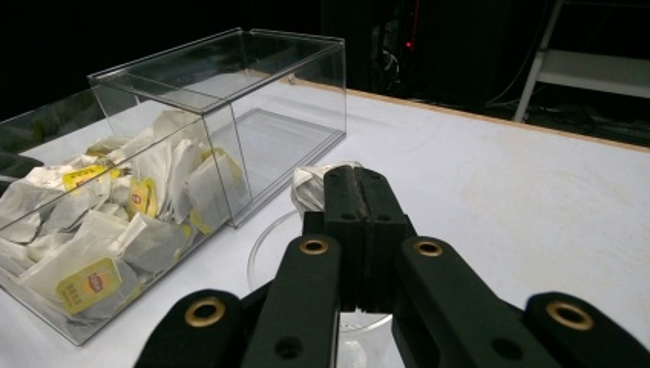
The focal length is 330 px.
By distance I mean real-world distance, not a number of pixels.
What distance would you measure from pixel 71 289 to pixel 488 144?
0.393 meters

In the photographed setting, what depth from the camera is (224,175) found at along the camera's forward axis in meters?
0.255

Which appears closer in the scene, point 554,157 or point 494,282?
point 494,282

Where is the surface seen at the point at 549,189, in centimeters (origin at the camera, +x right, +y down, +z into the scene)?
(21.0, 0.5, 30.9)

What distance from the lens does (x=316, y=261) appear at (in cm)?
6.8

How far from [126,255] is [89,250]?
2.2cm

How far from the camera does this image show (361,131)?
0.414 meters

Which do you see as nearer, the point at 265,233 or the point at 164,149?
the point at 265,233

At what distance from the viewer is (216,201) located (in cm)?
26.6

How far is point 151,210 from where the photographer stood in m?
0.239

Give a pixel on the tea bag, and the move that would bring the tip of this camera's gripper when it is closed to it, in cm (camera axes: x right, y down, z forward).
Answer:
[311, 186], offset (-1.4, -0.6, 1.7)

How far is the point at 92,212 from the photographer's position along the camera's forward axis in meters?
0.208

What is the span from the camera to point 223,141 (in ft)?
0.797

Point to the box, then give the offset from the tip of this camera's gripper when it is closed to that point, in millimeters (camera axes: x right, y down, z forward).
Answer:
[269,98], offset (-53, -75, 156)

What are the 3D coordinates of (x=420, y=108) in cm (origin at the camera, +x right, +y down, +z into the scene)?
(13.2, -10.4, 45.6)

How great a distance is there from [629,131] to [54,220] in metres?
2.164

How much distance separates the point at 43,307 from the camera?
0.185 m

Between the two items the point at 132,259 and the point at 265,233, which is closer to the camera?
the point at 265,233

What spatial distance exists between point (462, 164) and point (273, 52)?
0.246 m
